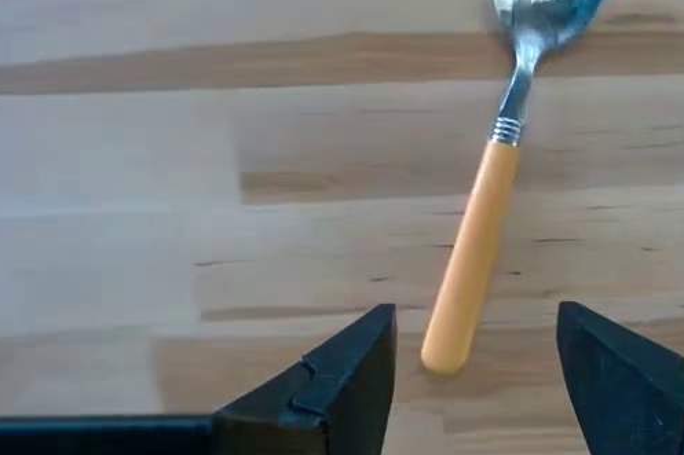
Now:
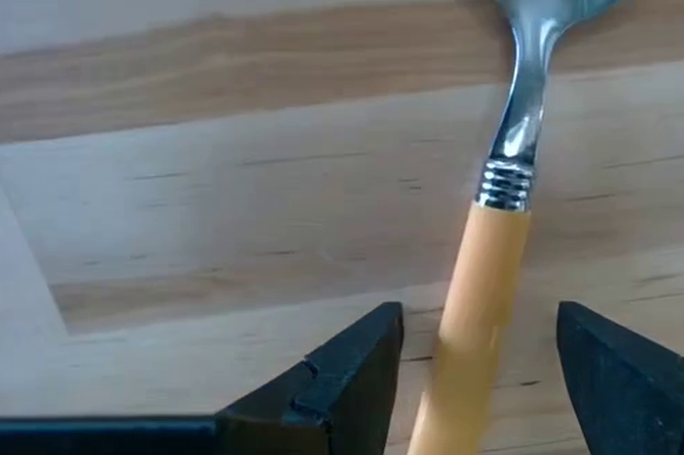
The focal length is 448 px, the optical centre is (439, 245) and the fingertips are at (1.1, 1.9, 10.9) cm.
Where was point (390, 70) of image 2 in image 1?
[448, 68]
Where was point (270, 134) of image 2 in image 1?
[378, 95]
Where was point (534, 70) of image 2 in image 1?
[525, 72]
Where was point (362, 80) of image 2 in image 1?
[432, 71]
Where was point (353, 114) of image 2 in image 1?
[425, 89]
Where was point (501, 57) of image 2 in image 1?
[509, 65]
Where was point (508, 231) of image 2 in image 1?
[507, 158]
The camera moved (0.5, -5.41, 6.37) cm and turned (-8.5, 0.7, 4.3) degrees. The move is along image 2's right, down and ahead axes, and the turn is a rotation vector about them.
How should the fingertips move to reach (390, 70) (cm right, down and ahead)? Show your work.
Match in image 1: (448, 68)
Lens distortion: small
With the camera's turn undone = (448, 68) rotated by (8.5, -0.7, -4.3) degrees = (426, -14)
Disparity in y = -14 - 70 = -84 px
Pixels from centre = -14 - 245 = -259 px
Depth = (focal length * move down - pixels from centre * move ahead) / disparity = (448 * (-5.41) - (-259) * 6.37) / (-84) = (-2423.68 - (-1649.83)) / (-84) = -773.85 / (-84) = 9.2 cm
Right of the camera = (x - centre x) * depth / focal length = (390 - 439) * 9.2 / 448 = -1.0 cm
Down from the camera = (y - centre y) * depth / focal length = (70 - 245) * 9.2 / 448 = -3.6 cm
Offset = (right, down, depth) - fingertips = (-1.0, -3.6, 9.2) - (1.1, 1.9, 10.9) = (-2.1, -5.5, -1.7) cm
Would the fingertips close on that exact spot? no
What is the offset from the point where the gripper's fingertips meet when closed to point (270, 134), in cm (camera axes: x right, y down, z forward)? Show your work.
Match in image 1: (378, 95)
Lens distortion: small
With the camera's turn undone = (378, 95) rotated by (8.5, -0.7, -4.3) degrees = (354, 22)
Disparity in y = 22 - 134 = -112 px
Pixels from centre = 22 - 245 = -223 px
Depth = (focal length * move down - pixels from centre * move ahead) / disparity = (448 * (-5.41) - (-223) * 6.37) / (-112) = (-2423.68 - (-1420.51)) / (-112) = -1003.17 / (-112) = 9.0 cm
Right of the camera = (x - centre x) * depth / focal length = (270 - 439) * 9.0 / 448 = -3.4 cm
Down from the camera = (y - centre y) * depth / focal length = (134 - 245) * 9.0 / 448 = -2.2 cm
Offset = (right, down, depth) - fingertips = (-3.4, -2.2, 9.0) - (1.1, 1.9, 10.9) = (-4.5, -4.1, -1.9) cm
Would the fingertips close on that exact spot? no
